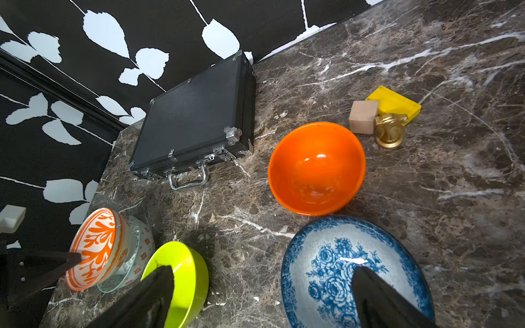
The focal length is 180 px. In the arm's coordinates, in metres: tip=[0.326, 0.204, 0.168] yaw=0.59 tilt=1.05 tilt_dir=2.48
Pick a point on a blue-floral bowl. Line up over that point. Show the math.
Blue-floral bowl: pixel (340, 243)
Spot straight below the gripper: (323, 275)
Offset right in the picture ~ 0.024 m
Offset up in the picture ~ 0.030 m
Picture right, in the arm's axes = (cos(yaw), sin(yaw)) = (cos(0.59), sin(0.59)) = (0.831, 0.556)
Picture up, in the arm's axes = (-sin(yaw), cos(yaw)) = (-0.556, 0.831)
Move = offset right * picture right + offset up * picture up = 0.024 * (0.831, 0.556) + 0.030 * (-0.556, 0.831) = (0.003, 0.038) m
New position = tip + move = (0.326, 0.204) + (0.003, 0.038) = (0.329, 0.242) m
Length of the move = sqrt(0.003**2 + 0.038**2) = 0.038 m
Already lined up (within 0.02 m)? 0.038 >= 0.02, so no
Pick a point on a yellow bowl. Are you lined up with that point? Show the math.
Yellow bowl: pixel (174, 254)
Spot straight below the gripper: (323, 275)
Offset right in the picture ~ -0.225 m
Offset up in the picture ~ 0.027 m
Picture right, in the arm's axes = (cos(yaw), sin(yaw)) = (cos(0.59), sin(0.59)) = (0.831, 0.556)
Picture up, in the arm's axes = (-sin(yaw), cos(yaw)) = (-0.556, 0.831)
Move = offset right * picture right + offset up * picture up = -0.225 * (0.831, 0.556) + 0.027 * (-0.556, 0.831) = (-0.202, -0.103) m
New position = tip + move = (0.326, 0.204) + (-0.202, -0.103) = (0.124, 0.101) m
Length of the move = sqrt((-0.202)**2 + (-0.103)**2) = 0.227 m
Lined up (within 0.02 m)? 0.227 >= 0.02, so no
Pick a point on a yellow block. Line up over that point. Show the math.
Yellow block: pixel (394, 104)
Spot straight below the gripper: (323, 275)
Offset right in the picture ~ 0.121 m
Offset up in the picture ~ 0.184 m
Picture right, in the arm's axes = (cos(yaw), sin(yaw)) = (cos(0.59), sin(0.59)) = (0.831, 0.556)
Picture up, in the arm's axes = (-sin(yaw), cos(yaw)) = (-0.556, 0.831)
Move = offset right * picture right + offset up * picture up = 0.121 * (0.831, 0.556) + 0.184 * (-0.556, 0.831) = (-0.002, 0.220) m
New position = tip + move = (0.326, 0.204) + (-0.002, 0.220) = (0.324, 0.424) m
Length of the move = sqrt((-0.002)**2 + 0.220**2) = 0.220 m
Already lined up (within 0.02 m)? 0.220 >= 0.02, so no
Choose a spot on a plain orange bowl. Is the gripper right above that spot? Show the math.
Plain orange bowl: pixel (318, 162)
Spot straight below the gripper: (323, 275)
Offset right in the picture ~ 0.015 m, ignoring height (the point only appears left of the landing spot because of the viewpoint)
Offset up in the picture ~ 0.127 m
Picture right, in the arm's axes = (cos(yaw), sin(yaw)) = (cos(0.59), sin(0.59)) = (0.831, 0.556)
Picture up, in the arm's axes = (-sin(yaw), cos(yaw)) = (-0.556, 0.831)
Move = offset right * picture right + offset up * picture up = 0.015 * (0.831, 0.556) + 0.127 * (-0.556, 0.831) = (-0.058, 0.114) m
New position = tip + move = (0.326, 0.204) + (-0.058, 0.114) = (0.268, 0.318) m
Length of the move = sqrt((-0.058)**2 + 0.114**2) = 0.128 m
Lined up (within 0.02 m)? 0.128 >= 0.02, so no
